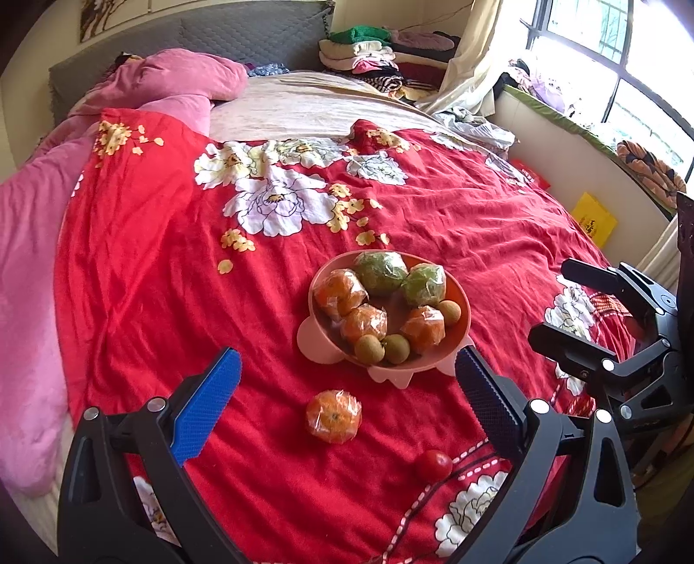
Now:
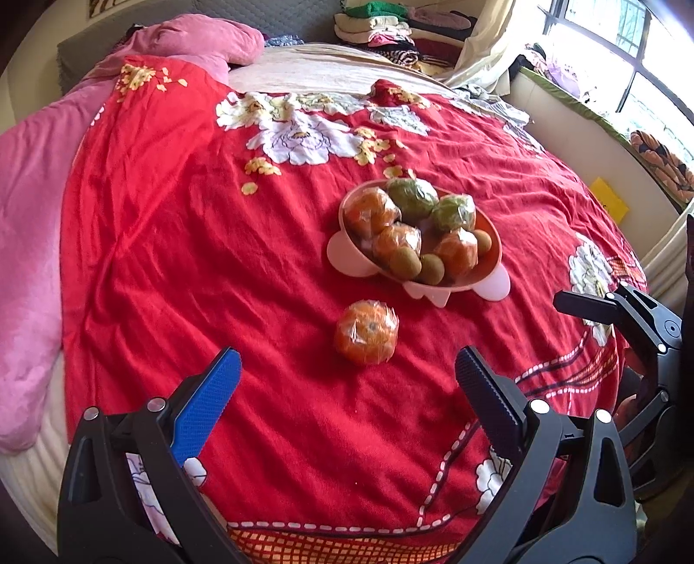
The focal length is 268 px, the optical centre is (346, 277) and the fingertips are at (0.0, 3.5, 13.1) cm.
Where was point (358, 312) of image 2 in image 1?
[322, 403]
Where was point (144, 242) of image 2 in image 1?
[132, 320]
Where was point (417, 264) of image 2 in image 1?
[379, 352]
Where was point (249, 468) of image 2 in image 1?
[238, 522]
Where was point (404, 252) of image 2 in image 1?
[367, 341]
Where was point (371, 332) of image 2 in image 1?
[333, 422]
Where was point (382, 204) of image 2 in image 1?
[348, 288]
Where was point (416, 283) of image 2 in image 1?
[380, 367]
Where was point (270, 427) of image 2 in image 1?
[254, 493]
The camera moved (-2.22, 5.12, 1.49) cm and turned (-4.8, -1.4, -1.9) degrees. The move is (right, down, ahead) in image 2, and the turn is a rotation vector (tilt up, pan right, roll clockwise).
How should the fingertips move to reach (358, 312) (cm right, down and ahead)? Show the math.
Match in image 1: (322, 403)
Lens distortion: too large to triangulate
Estimated depth ≈ 16.4 cm
Right of the camera = (x − centre x) × depth ÷ focal length = (358 − 346) × 16.4 ÷ 268 = 0.7 cm
Down from the camera = (y − centre y) × depth ÷ focal length = (312 − 277) × 16.4 ÷ 268 = 2.1 cm
From the fingertips = (right, down, depth) − fingertips = (0.7, 2.1, 16.4) − (0.0, 3.5, 13.1) = (0.7, -1.4, 3.3) cm
If I closed now, would that point be between the fingertips? no
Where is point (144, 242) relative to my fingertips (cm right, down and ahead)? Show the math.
Match in image 1: (132, 320)
Lens distortion: too large to triangulate
Estimated depth ≈ 19.6 cm
Right of the camera ≈ -18.8 cm
Down from the camera ≈ -3.2 cm
From the fingertips = (right, down, depth) − fingertips = (-18.8, -3.2, 19.6) − (0.0, 3.5, 13.1) = (-18.8, -6.7, 6.5) cm
If I closed now, would that point be between the fingertips? no
